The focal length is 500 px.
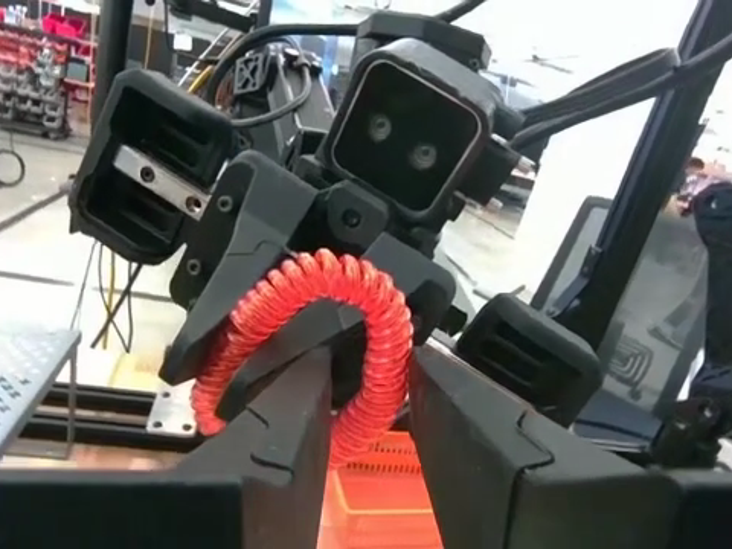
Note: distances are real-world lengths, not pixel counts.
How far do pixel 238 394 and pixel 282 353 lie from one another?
0.016 metres

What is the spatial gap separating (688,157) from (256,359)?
0.508 m

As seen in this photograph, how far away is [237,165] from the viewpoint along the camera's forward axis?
0.472ft

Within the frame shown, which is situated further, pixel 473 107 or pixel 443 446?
pixel 473 107

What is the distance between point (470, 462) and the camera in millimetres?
75

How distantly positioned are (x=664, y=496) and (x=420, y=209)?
0.131 metres

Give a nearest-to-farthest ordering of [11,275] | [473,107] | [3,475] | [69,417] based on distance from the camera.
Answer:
1. [3,475]
2. [473,107]
3. [69,417]
4. [11,275]

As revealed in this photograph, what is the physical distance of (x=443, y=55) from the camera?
0.161m

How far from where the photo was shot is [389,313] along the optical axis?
105 millimetres

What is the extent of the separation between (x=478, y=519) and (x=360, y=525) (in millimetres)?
401

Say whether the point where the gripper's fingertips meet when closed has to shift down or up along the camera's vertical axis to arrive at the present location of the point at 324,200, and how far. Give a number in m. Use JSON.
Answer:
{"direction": "up", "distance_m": 0.043}

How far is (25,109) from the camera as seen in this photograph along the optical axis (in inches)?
179.75

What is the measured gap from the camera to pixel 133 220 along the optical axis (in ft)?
0.567

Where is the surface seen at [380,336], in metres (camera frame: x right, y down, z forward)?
(0.003, 0.013, 0.105)

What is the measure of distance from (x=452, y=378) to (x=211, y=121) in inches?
4.79

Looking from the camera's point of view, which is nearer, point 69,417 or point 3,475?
point 3,475

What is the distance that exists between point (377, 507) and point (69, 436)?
0.311 meters

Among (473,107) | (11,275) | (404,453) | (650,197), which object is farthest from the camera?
(11,275)

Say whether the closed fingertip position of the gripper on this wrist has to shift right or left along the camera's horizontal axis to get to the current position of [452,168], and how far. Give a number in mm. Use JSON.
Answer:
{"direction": "right", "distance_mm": 26}

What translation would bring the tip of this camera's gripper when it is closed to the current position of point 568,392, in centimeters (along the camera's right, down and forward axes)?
(6.3, 1.8, 5.2)

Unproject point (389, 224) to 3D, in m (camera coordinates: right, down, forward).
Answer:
(0.007, -0.016, 0.158)

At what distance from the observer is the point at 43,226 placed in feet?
10.003

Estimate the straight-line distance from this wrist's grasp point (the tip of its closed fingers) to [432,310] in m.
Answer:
0.039

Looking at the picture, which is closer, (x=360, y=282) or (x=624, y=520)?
(x=624, y=520)

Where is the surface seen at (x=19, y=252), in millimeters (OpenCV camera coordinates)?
(-1964, -126, 2632)

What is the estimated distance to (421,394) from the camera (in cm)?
9.7

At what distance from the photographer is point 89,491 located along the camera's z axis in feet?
0.109
